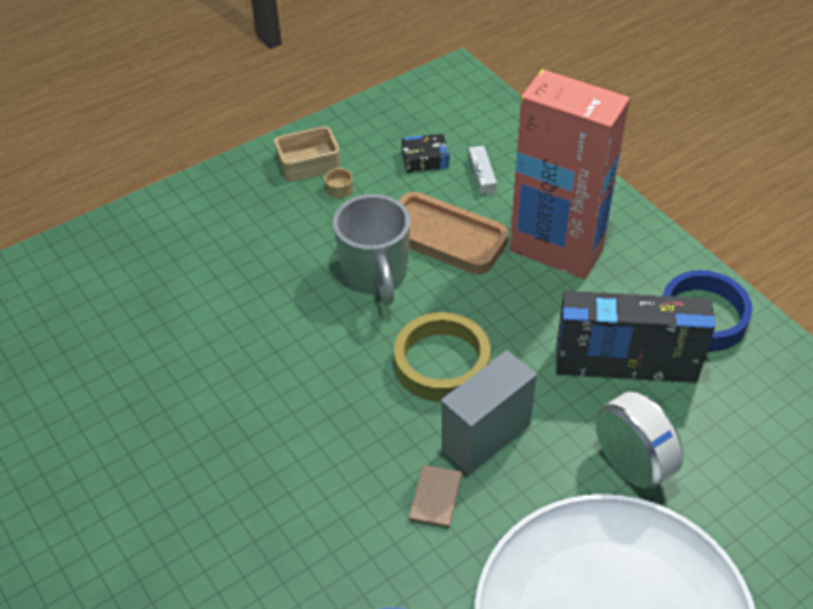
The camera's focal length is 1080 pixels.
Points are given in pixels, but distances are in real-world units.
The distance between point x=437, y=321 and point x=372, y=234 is 140 millimeters.
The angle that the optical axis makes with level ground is 49 deg.
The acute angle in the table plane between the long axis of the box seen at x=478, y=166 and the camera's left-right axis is 80 deg.
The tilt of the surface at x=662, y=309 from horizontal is 0 deg.
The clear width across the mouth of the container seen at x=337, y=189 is 29 millimeters.
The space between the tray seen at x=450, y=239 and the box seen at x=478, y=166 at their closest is 44 millimeters.
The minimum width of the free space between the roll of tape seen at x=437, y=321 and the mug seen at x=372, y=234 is 27 millimeters.
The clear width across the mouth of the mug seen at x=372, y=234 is 70 millimeters.
